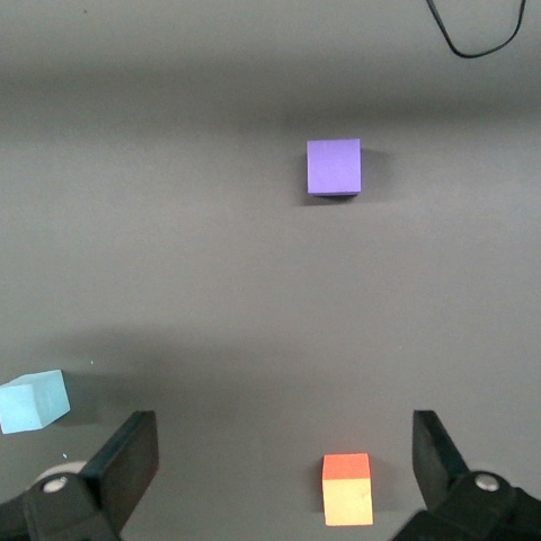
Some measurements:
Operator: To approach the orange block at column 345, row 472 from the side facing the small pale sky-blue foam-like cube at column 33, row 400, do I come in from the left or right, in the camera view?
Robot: left
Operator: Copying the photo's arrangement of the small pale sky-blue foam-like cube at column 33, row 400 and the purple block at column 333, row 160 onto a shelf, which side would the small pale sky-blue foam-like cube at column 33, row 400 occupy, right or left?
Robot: left
